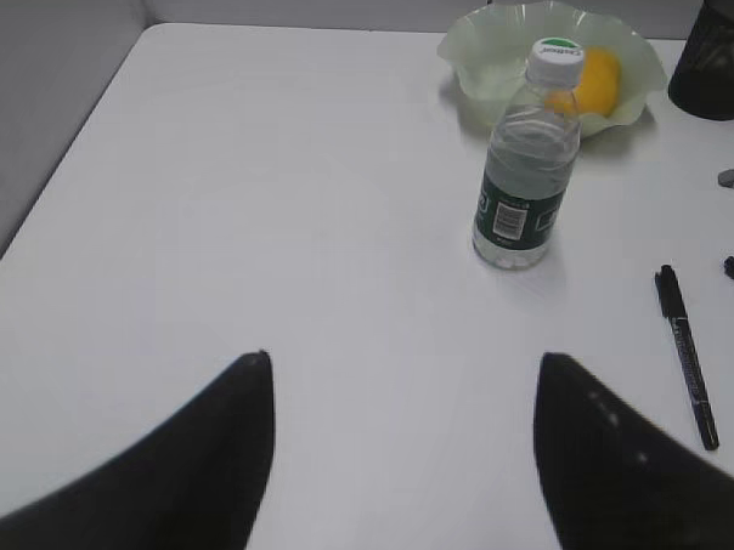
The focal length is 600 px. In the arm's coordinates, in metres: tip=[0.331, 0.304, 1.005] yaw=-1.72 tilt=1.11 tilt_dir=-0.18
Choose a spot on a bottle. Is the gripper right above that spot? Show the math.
Bottle: pixel (536, 137)
Where the gripper would land: below the image
Offset right in the image ~ 0.095 m
Offset up in the image ~ 0.244 m
Image right, in the arm's axes = (cos(yaw), sin(yaw)) = (cos(-1.72), sin(-1.72)) = (-0.149, -0.989)
Image up, in the arm's axes = (-sin(yaw), cos(yaw)) = (0.989, -0.149)
Move = offset right * image right + offset up * image up = 0.095 * (-0.149, -0.989) + 0.244 * (0.989, -0.149) = (0.227, -0.130) m
Target = tip + move = (0.331, 0.304) + (0.227, -0.130) = (0.558, 0.174) m
Distance to move = sqrt(0.227**2 + (-0.130)**2) = 0.262 m
Lined up (within 0.02 m)? 0.262 >= 0.02, so no
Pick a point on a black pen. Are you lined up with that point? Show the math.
Black pen: pixel (671, 300)
Where the gripper would land: below the image
Offset right in the image ~ 0.213 m
Offset up in the image ~ 0.204 m
Image right, in the arm's axes = (cos(yaw), sin(yaw)) = (cos(-1.72), sin(-1.72)) = (-0.149, -0.989)
Image up, in the arm's axes = (-sin(yaw), cos(yaw)) = (0.989, -0.149)
Move = offset right * image right + offset up * image up = 0.213 * (-0.149, -0.989) + 0.204 * (0.989, -0.149) = (0.170, -0.241) m
Target = tip + move = (0.331, 0.304) + (0.170, -0.241) = (0.501, 0.063) m
Distance to move = sqrt(0.170**2 + (-0.241)**2) = 0.295 m
Lined up (within 0.02 m)? 0.295 >= 0.02, so no
